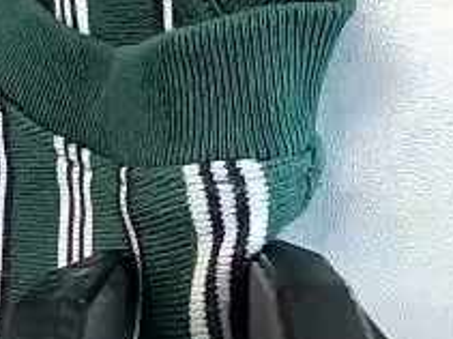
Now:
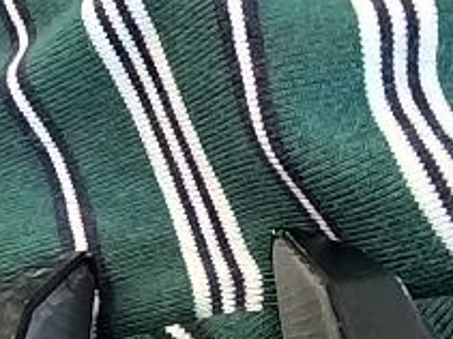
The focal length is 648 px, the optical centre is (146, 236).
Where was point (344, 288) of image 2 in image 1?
on the gripper
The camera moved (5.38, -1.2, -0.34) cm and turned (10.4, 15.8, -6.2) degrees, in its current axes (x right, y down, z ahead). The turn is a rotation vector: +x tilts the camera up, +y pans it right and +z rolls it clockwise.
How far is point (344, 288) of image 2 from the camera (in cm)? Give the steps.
Match in image 1: it moves with the camera, so can't triangulate
Depth ~ 7.6 cm
